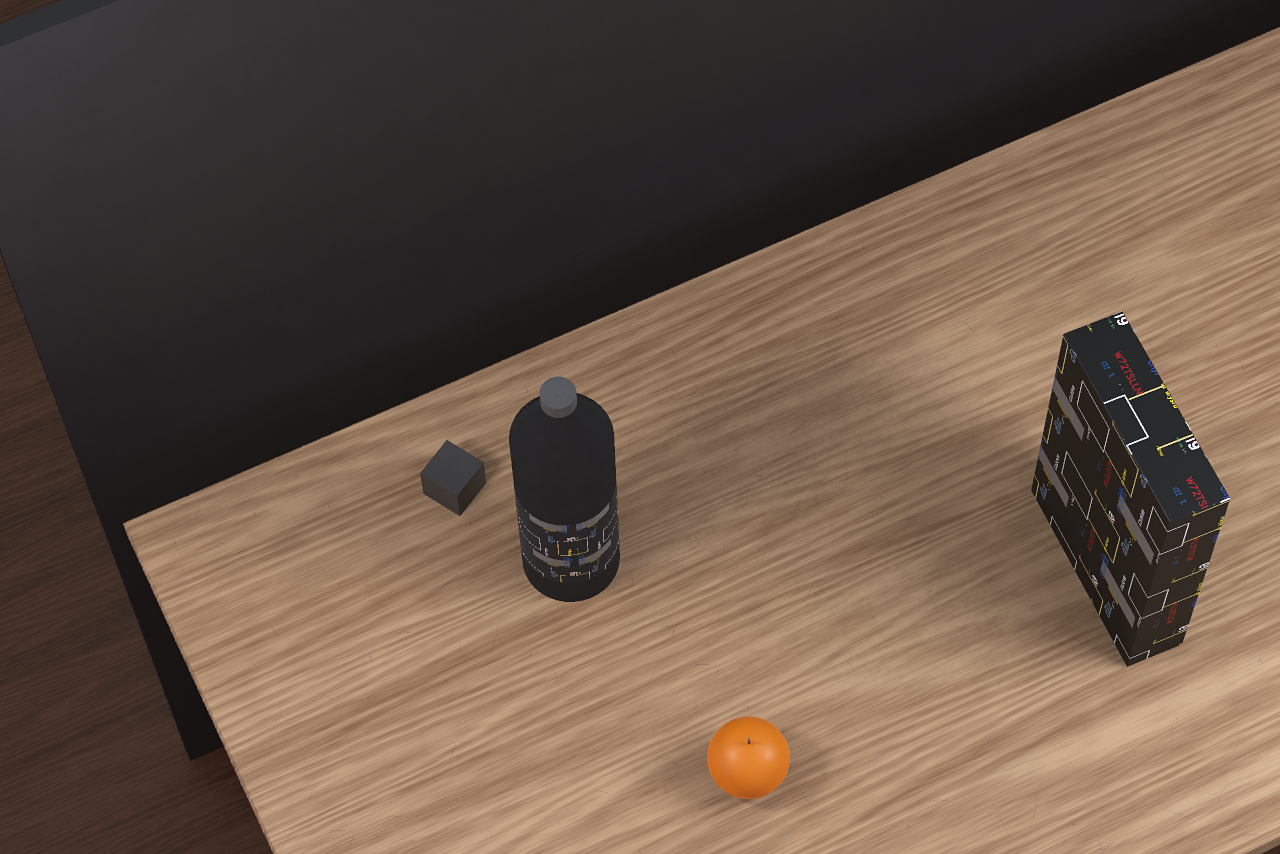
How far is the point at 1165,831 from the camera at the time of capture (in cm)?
274.3

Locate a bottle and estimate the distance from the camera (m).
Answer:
[565,492], 2.660 m

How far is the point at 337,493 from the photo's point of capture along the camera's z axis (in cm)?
290.7

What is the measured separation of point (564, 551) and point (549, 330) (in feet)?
1.654

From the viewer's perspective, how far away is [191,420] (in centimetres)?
304.4

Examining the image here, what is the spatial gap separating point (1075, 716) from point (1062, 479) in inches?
8.17

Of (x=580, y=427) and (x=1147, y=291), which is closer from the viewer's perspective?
(x=580, y=427)

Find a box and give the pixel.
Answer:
(1127,488)

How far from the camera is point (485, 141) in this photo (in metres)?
2.874

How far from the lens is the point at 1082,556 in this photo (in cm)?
282.0

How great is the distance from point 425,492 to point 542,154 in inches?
12.97

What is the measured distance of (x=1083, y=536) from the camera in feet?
9.172

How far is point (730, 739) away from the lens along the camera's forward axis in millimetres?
2721

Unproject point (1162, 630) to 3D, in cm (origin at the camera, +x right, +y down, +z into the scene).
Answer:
(45.3, 17.6, 277.1)

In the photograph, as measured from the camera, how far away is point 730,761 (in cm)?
271.5

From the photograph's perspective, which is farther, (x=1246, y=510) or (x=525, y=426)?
(x=1246, y=510)

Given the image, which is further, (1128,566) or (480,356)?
(480,356)

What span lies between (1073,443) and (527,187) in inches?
23.04

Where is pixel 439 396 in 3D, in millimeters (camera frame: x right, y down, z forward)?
(-185, -28, 2952)
